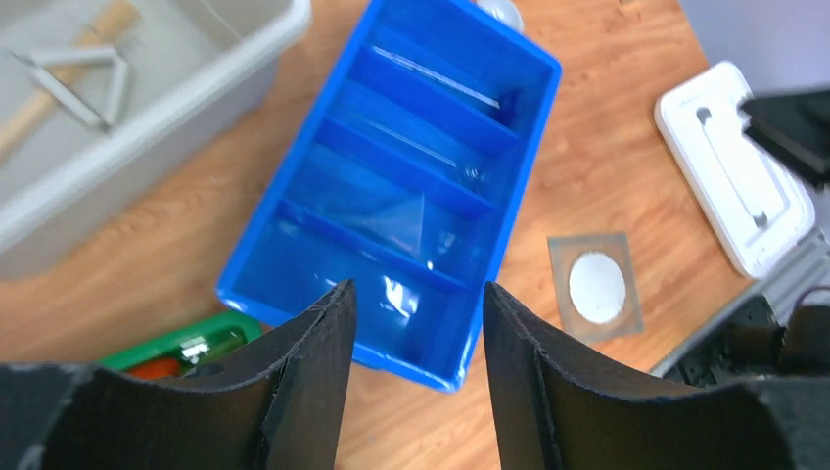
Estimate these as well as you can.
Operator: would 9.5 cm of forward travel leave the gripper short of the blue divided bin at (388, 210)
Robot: Yep.
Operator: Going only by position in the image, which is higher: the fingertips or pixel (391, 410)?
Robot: In the image, the fingertips appear higher than pixel (391, 410).
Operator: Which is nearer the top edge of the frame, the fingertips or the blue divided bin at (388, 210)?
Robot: The blue divided bin at (388, 210) is nearer the top of the frame than the fingertips.
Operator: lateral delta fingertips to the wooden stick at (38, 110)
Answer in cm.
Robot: 30.6 cm left to line up with the wooden stick at (38, 110).
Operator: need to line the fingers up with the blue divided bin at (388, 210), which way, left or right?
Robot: Easy: left.
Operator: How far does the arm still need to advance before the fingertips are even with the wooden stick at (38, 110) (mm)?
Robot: About 209 mm, forward only.
